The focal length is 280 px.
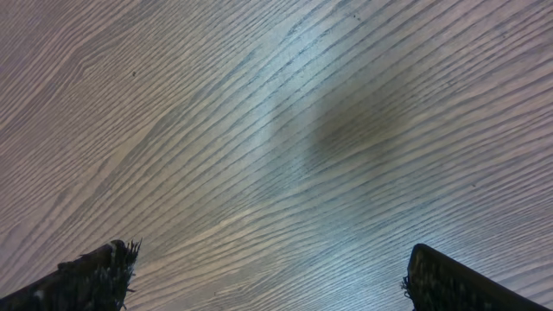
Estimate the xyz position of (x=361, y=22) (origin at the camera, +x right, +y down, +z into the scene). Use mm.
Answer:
(70, -105, 222)

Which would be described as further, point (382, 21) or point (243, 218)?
point (243, 218)

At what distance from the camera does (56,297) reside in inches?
2.42

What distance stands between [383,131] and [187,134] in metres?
0.18

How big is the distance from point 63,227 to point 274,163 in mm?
269

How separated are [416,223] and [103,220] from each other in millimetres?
328

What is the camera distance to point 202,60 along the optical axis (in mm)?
253

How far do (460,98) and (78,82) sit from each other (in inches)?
13.90

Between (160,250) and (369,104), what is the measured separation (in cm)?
26.6

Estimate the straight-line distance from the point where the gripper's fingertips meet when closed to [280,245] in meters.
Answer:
0.20

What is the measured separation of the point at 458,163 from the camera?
0.23 m

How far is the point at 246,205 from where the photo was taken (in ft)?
0.91

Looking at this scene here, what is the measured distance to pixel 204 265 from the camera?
0.995 ft

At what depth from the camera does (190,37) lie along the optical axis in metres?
0.25

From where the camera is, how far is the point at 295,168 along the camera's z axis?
26.0 centimetres

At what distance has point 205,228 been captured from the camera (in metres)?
0.29

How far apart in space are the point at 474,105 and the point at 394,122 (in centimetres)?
6.1

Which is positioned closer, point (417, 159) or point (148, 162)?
point (417, 159)

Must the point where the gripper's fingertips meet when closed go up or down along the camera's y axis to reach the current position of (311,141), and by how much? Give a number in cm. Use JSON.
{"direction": "up", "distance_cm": 4.6}

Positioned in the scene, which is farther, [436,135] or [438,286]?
[436,135]

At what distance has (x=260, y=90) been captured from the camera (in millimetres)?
249

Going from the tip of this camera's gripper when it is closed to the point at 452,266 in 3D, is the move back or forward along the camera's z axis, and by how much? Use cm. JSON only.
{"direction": "back", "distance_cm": 1.9}

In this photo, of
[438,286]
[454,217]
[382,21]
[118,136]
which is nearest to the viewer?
[438,286]

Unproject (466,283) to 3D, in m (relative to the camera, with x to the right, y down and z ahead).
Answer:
(0.048, 0.032, 0.069)

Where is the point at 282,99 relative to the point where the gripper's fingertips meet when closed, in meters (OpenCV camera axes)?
(0.008, -0.083, 0.153)

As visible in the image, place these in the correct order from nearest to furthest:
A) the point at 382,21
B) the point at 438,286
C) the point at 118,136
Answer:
the point at 438,286 → the point at 382,21 → the point at 118,136

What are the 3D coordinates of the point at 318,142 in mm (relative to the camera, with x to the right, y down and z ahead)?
(39, -11, 251)
